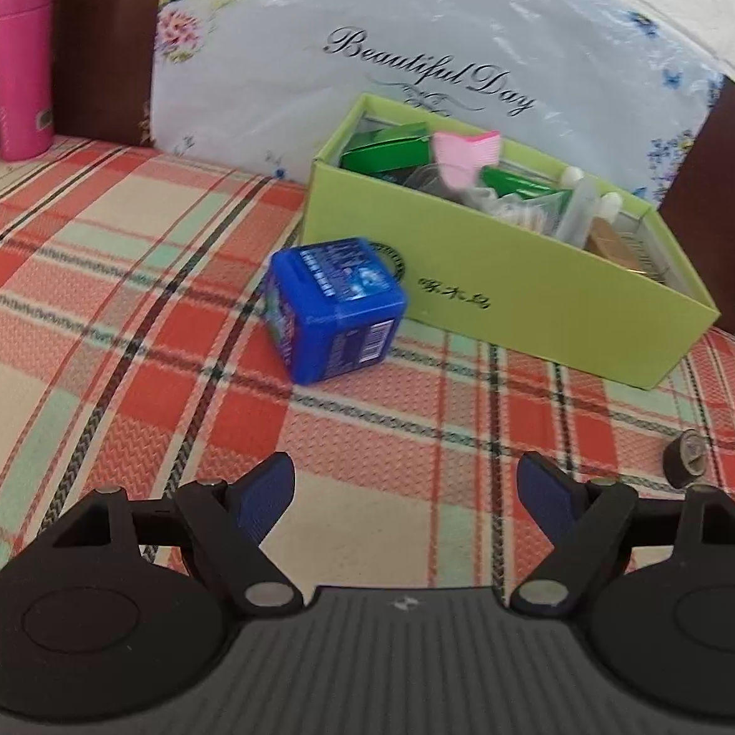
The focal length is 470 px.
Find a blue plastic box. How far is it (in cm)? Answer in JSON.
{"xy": [333, 314], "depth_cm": 21.1}
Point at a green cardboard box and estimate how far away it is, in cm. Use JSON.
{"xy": [489, 280], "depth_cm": 27.0}
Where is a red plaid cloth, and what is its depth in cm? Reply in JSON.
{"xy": [90, 339], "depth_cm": 21.5}
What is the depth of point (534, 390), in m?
0.291
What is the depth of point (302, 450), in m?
0.217
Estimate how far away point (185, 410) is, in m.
0.210
